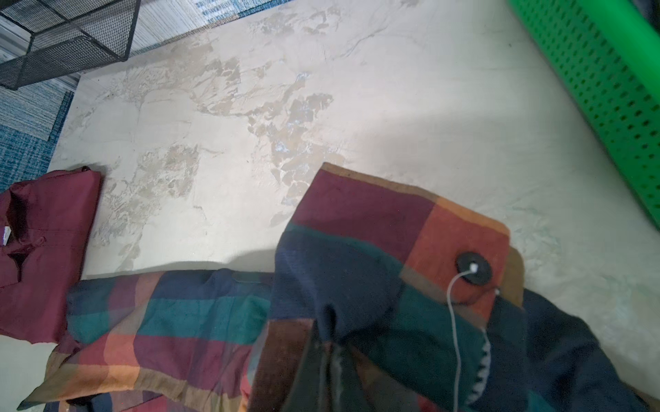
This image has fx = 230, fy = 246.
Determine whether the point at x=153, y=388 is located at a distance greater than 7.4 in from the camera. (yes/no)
Yes.
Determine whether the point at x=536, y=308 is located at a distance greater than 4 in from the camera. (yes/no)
Yes.
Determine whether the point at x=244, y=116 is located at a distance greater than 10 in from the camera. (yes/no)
Yes.
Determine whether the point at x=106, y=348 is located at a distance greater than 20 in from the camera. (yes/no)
No.
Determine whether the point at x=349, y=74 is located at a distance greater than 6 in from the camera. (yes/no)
Yes.
